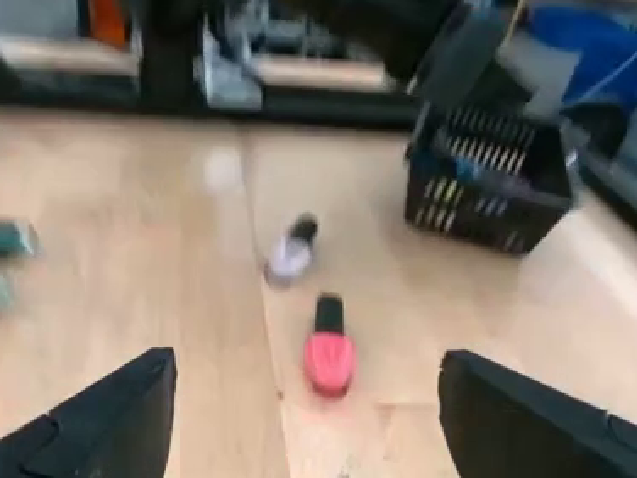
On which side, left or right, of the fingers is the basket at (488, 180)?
Right, as far as I can tell.
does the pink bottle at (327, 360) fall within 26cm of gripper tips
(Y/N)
Y
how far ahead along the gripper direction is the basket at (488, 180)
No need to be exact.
10in along the approach axis.
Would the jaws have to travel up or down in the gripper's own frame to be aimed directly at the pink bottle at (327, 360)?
The gripper should go down.
